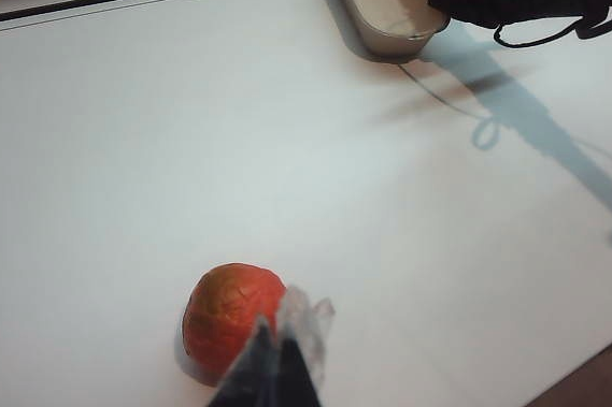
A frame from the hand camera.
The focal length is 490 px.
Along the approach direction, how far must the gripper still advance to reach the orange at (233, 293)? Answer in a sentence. I'd say 16.8 cm.
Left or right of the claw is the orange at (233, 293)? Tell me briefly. Left, I think.
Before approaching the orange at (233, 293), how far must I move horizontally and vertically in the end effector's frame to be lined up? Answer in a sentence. Move the gripper 4.9 cm left and 15.7 cm down.
